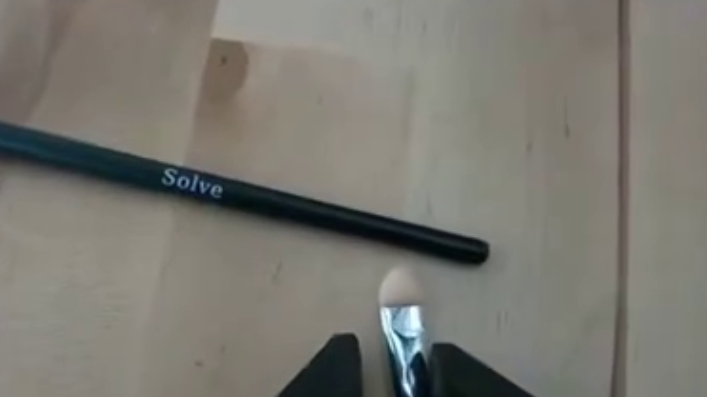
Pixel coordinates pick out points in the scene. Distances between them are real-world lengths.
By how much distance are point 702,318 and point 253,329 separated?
0.274 feet

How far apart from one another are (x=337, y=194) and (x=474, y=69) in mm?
39

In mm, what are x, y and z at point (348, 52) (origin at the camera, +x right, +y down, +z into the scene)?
(-1, -30, 129)

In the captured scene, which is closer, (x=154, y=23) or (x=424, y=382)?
(x=424, y=382)

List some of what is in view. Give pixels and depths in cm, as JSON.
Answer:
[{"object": "slim brush", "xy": [401, 369], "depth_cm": 10.6}]

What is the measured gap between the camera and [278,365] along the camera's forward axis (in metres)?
0.108

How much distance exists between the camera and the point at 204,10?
0.430 ft

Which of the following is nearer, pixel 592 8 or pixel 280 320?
pixel 280 320

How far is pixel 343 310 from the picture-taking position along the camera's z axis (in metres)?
0.111

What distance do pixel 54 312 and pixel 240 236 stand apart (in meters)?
0.036

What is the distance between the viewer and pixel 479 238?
0.384ft

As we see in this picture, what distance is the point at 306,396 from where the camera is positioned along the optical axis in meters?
0.079

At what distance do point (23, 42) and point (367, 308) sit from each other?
8.8 centimetres

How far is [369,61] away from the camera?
12.9 cm

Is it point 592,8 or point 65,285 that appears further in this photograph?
point 592,8

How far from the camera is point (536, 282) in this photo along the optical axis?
115 mm

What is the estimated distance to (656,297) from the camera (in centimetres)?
11.5

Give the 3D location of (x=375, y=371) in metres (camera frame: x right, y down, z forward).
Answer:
(0.004, 0.031, 0.108)
